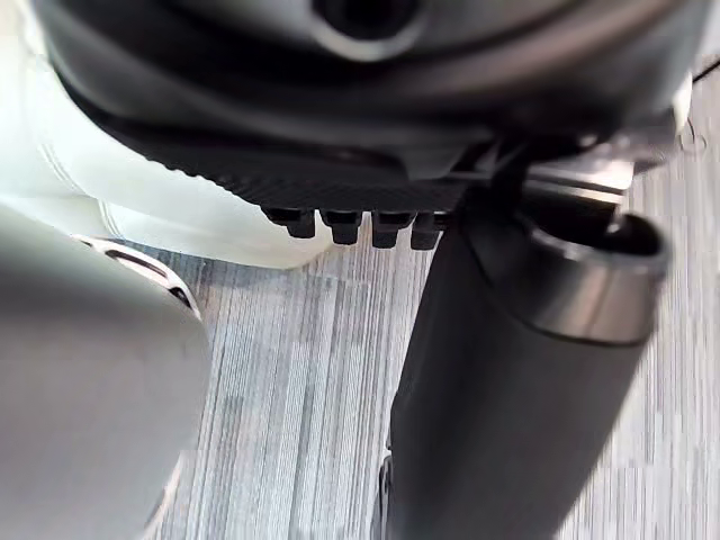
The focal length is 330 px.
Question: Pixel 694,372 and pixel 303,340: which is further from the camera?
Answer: I think pixel 694,372.

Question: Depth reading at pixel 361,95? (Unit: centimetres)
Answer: Maybe 4.3 centimeters.

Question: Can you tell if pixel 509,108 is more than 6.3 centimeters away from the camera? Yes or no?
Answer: No.

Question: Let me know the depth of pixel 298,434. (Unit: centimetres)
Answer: 60.3 centimeters, roughly.

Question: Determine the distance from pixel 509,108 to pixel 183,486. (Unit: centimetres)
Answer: Around 67.4 centimeters, point to point.

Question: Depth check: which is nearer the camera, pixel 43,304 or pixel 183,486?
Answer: Pixel 43,304 is closer.

